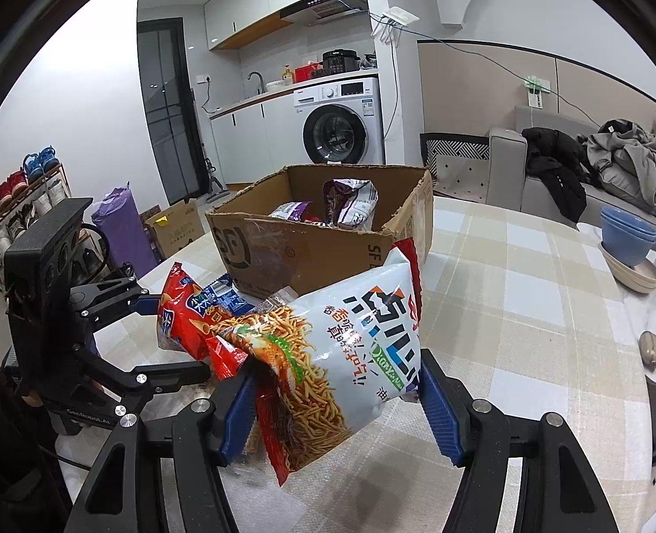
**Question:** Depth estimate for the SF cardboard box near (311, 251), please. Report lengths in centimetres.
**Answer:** Roughly 21.6 cm

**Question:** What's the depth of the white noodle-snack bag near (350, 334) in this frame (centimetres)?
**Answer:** Roughly 8.7 cm

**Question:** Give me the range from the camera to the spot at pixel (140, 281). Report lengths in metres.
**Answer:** Roughly 0.393 m

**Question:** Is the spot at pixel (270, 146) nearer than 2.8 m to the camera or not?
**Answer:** Yes

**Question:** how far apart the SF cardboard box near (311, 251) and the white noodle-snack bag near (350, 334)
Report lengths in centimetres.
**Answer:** Roughly 13.5 cm

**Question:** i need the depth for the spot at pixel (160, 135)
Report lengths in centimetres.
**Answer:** Roughly 208.7 cm

